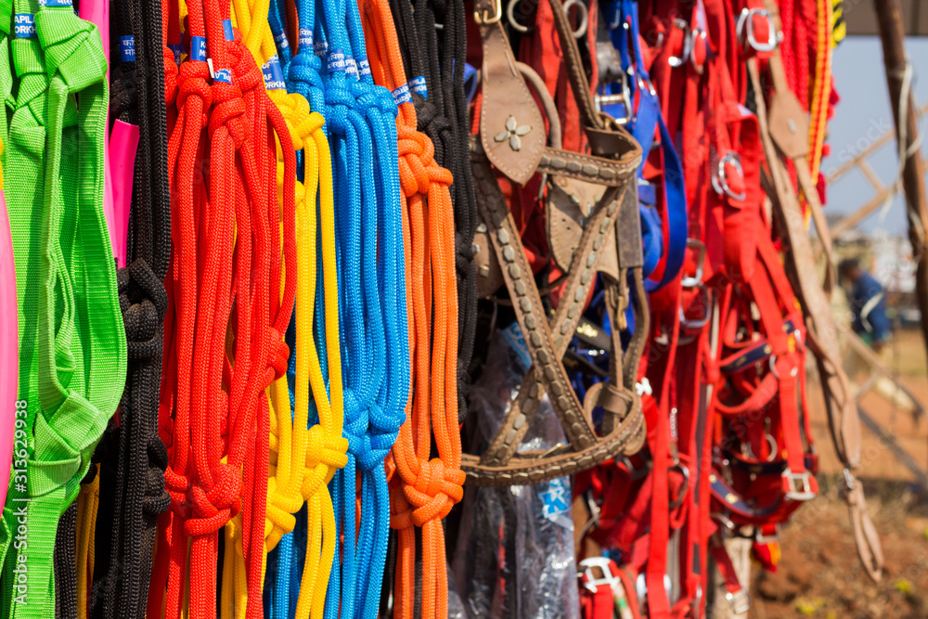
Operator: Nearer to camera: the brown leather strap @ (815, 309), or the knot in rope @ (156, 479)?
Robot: The knot in rope is closer.
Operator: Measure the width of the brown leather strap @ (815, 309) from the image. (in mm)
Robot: Probably around 27mm.
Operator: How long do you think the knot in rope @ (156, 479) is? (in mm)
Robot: It measures roughly 51mm.
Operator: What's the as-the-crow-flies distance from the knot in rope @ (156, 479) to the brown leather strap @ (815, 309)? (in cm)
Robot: About 70.1cm, straight-line.
